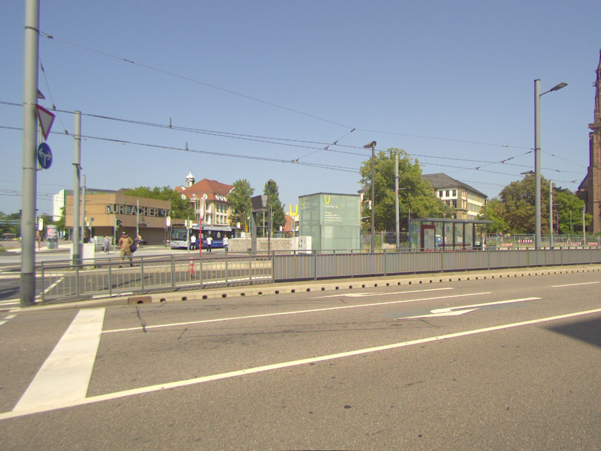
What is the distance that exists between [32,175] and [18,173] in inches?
10.4

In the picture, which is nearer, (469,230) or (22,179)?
(22,179)

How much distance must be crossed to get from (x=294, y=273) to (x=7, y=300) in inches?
278

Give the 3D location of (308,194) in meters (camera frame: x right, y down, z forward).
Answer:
(0.59, -2.04, 25.30)

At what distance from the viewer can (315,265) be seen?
11895 millimetres

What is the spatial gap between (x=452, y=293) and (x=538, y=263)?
10.9 meters

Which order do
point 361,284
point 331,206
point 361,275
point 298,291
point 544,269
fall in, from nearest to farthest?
point 298,291, point 361,284, point 361,275, point 544,269, point 331,206

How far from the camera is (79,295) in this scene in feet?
30.5

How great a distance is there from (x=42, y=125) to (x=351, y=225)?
66.7 feet

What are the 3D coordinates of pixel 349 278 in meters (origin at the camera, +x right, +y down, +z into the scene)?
(1.66, 1.71, 12.29)

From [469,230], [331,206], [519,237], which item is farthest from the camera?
[519,237]

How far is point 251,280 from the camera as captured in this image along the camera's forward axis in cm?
1099

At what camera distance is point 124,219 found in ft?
193

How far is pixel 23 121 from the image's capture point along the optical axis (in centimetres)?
862

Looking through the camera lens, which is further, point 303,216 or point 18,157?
point 303,216

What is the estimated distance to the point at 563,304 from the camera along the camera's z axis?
7289 millimetres

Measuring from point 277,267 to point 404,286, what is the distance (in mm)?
3937

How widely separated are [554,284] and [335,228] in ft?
49.5

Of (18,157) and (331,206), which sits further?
(331,206)

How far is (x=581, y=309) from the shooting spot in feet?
22.6

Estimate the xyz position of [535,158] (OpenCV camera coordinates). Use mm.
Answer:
(11630, -3166, 17619)

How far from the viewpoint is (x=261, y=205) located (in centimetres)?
2067

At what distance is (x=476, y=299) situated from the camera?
327 inches
